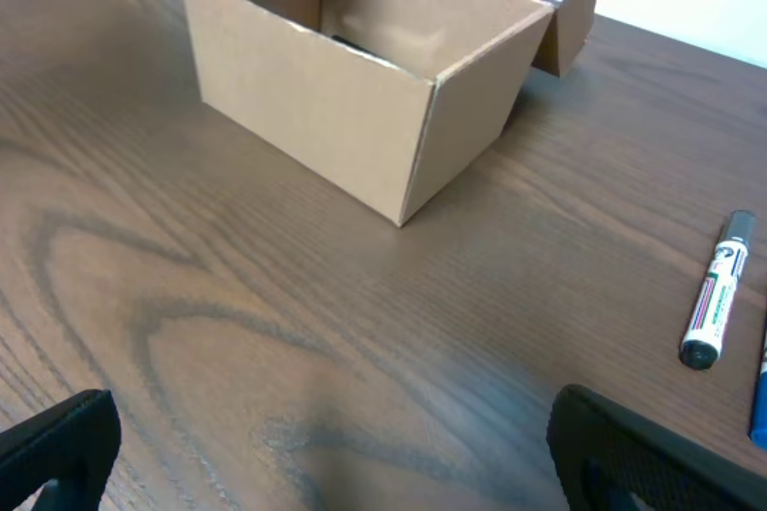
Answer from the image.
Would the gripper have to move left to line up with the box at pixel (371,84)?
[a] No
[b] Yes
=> a
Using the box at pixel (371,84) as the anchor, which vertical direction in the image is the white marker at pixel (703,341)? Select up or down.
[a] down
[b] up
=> a
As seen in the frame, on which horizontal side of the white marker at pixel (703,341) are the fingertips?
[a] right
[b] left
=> b
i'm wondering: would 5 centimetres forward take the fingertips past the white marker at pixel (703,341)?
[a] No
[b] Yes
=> a
